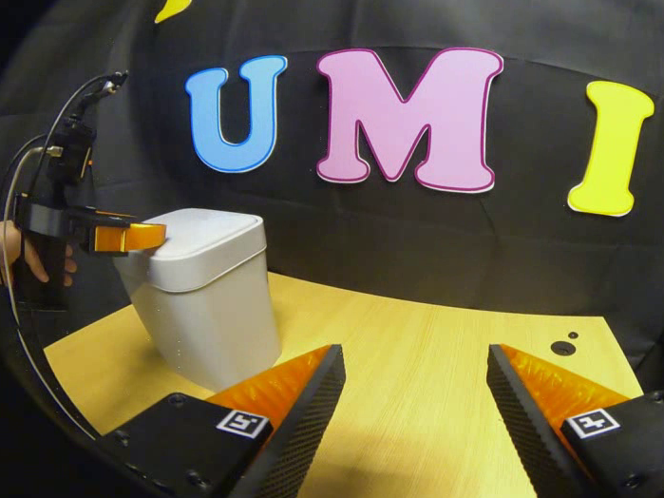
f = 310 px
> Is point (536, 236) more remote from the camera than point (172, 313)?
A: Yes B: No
A
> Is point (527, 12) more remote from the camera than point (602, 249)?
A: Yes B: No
B
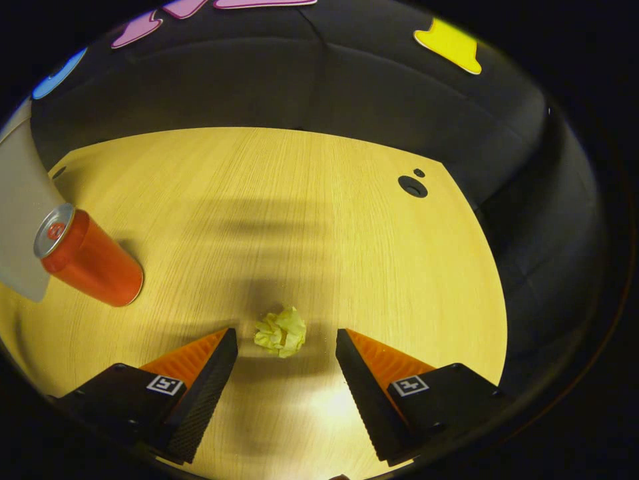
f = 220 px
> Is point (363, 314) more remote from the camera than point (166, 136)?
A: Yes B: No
B
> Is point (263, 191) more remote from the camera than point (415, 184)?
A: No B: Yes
A
